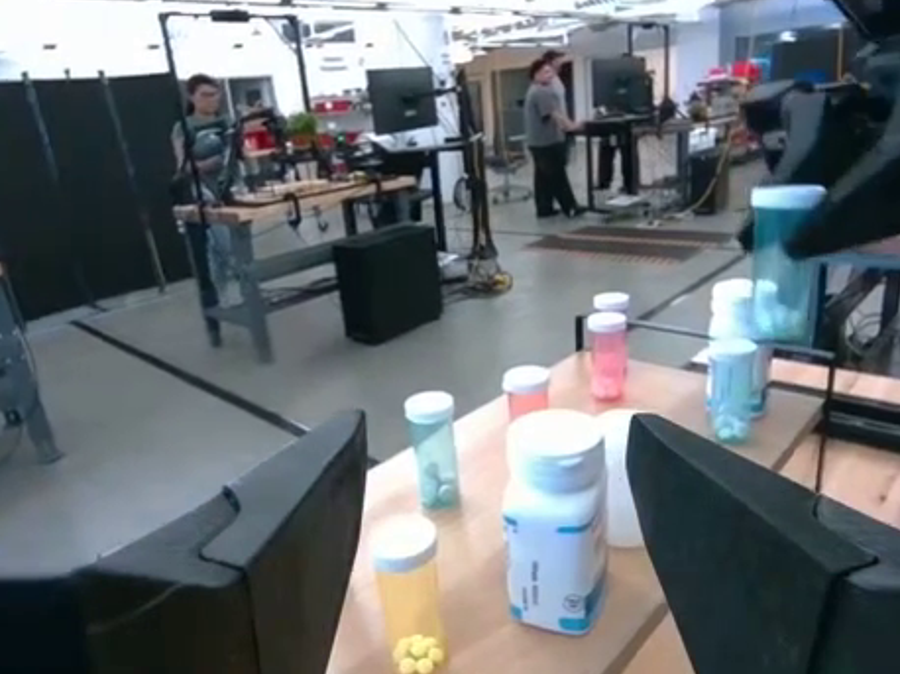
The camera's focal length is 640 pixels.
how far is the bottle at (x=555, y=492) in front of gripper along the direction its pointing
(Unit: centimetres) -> 11.2 cm along the approach axis.
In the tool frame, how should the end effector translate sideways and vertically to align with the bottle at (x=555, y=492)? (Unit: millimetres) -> Move the gripper 29 mm to the right and 85 mm down.
